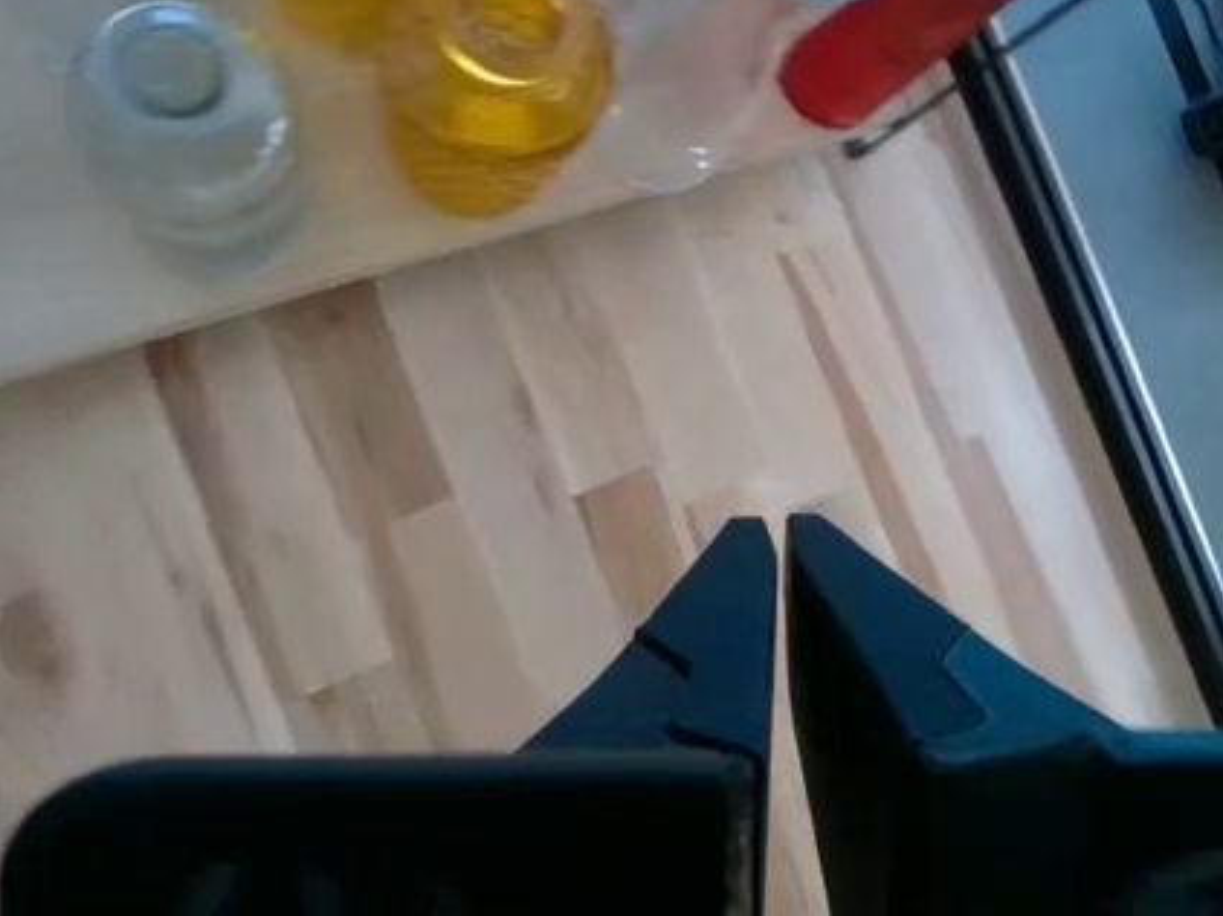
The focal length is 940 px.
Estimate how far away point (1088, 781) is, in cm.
3.9
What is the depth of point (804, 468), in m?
0.439
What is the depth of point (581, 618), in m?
0.393
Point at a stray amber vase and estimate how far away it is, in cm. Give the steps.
Location: (499, 36)
Edges: (382, 93), (609, 61)
Span in pixels = √((609 − 382)² + (93 − 61)²) = 229 px
Actual span ≈ 6.9 cm
Depth = focal length × actual span ÷ span in pixels = 940 × 6.9 ÷ 229 = 28.3 cm
